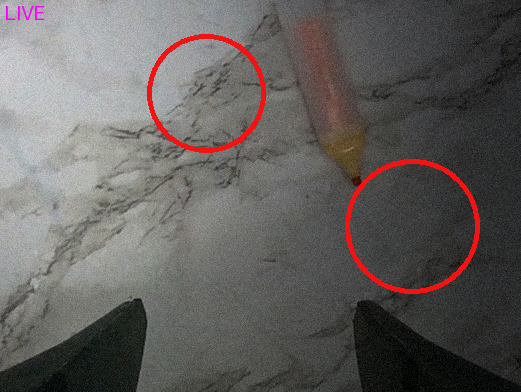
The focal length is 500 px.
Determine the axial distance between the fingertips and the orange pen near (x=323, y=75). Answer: 14.9 cm from the fingertips.
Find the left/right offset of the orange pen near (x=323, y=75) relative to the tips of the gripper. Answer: That's 3.5 cm to the right.
